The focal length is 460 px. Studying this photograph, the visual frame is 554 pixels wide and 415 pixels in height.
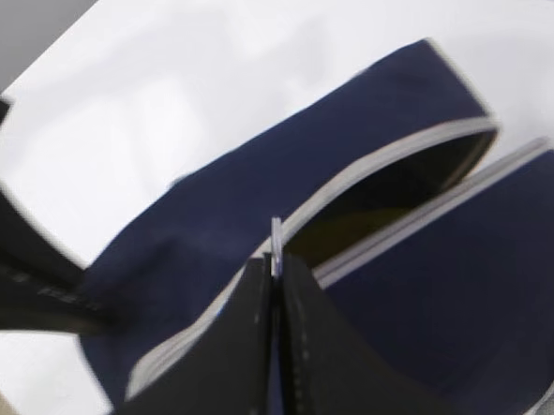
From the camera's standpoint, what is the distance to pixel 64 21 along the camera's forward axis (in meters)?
0.681

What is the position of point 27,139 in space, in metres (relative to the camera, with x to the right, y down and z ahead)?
(-0.308, -0.085, 0.570)

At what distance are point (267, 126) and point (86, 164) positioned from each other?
212mm

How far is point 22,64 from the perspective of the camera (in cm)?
67.2

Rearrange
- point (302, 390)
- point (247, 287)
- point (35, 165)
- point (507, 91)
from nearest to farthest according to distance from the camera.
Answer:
point (302, 390) < point (247, 287) < point (507, 91) < point (35, 165)

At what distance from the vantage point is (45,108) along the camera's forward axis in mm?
589

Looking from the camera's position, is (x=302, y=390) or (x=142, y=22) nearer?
(x=302, y=390)

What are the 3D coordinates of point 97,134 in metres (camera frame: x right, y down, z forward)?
(-0.211, -0.086, 0.541)

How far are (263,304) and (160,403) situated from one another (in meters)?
0.033

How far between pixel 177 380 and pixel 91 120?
545 mm

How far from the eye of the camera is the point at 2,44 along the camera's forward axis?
26.22 inches

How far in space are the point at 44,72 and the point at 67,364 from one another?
0.404 m

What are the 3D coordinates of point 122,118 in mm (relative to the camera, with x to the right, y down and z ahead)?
(-182, -105, 542)

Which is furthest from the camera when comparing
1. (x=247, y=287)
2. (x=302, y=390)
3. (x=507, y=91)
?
(x=507, y=91)

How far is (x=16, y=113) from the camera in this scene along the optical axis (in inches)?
23.55

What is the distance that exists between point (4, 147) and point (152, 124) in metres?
0.202

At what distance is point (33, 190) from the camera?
527mm

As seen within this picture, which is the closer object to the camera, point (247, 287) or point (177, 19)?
point (247, 287)

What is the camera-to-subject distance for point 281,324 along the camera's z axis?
105 millimetres

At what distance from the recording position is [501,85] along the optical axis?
43.7cm

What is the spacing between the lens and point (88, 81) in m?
0.591

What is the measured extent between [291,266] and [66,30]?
2.292 ft
